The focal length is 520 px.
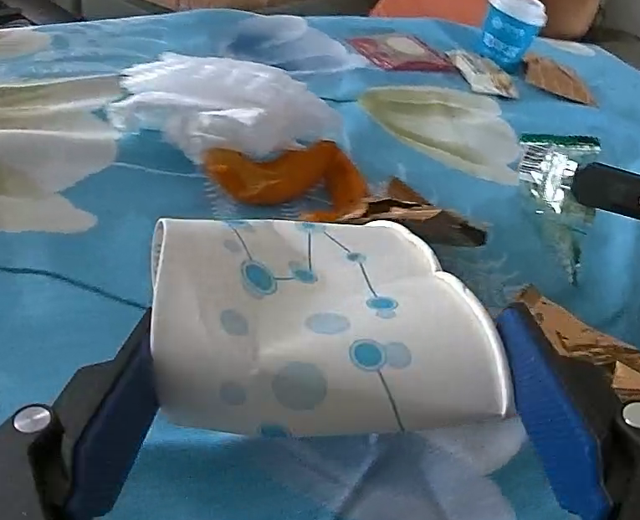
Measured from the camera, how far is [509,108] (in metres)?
0.391

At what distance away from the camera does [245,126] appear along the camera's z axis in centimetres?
23.4

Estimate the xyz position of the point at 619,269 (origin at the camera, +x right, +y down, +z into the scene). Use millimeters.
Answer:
(181, 12, 275)

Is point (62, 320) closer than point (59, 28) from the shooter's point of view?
Yes

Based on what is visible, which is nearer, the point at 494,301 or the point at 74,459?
the point at 74,459

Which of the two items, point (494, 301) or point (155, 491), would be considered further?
point (494, 301)

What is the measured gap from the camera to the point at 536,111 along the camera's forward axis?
0.400 meters

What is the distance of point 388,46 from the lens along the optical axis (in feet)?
1.361

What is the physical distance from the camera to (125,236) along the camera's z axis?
20.7 cm

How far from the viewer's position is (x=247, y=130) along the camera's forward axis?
0.235 metres

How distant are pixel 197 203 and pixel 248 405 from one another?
138 millimetres

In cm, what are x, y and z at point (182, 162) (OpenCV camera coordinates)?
(-6.9, -4.7, 24.7)

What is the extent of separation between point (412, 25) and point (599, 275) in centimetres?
31.9

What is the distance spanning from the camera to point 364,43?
1.338 feet

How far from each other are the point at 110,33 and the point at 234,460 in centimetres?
30.2

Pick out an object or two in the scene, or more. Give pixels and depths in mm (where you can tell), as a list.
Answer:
- crushed white paper cup [320,326]: 118 mm
- white foam net [220,108]
- wrapper [555,162]

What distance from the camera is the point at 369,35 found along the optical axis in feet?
1.387

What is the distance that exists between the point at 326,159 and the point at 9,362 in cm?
17.3
